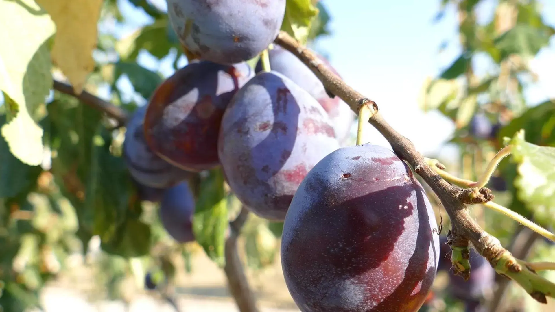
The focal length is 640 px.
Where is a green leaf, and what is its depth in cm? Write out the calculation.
Pixel: (211, 217)
Endpoints: (212, 169), (212, 260)
Size in the image = 260 - 169 = 91 px
Real size ~ 4.1 cm
Depth = focal length * real size / size in the image = 640 * 4.1 / 91 = 28.8 cm
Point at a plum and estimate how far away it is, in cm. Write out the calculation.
Pixel: (272, 142)
Endpoints: (258, 214), (285, 77)
Size in the image = sqrt((285 - 258)**2 + (214 - 77)**2) = 140 px
Real size ~ 4.9 cm
Depth = focal length * real size / size in the image = 640 * 4.9 / 140 = 22.4 cm
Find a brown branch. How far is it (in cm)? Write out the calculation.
Pixel: (403, 151)
Endpoints: (283, 31), (499, 254)
Size in the image = sqrt((499 - 283)**2 + (254 - 31)**2) = 310 px
Real size ~ 8.7 cm
Depth = focal length * real size / size in the image = 640 * 8.7 / 310 = 18.0 cm
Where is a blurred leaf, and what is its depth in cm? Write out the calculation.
Pixel: (73, 154)
Endpoints: (66, 95), (85, 245)
Size in the image = sqrt((85 - 66)**2 + (245 - 95)**2) = 151 px
Real size ~ 8.4 cm
Depth = focal length * real size / size in the image = 640 * 8.4 / 151 = 35.6 cm
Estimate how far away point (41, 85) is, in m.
0.23
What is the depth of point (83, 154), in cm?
35.2
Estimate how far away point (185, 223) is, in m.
0.37
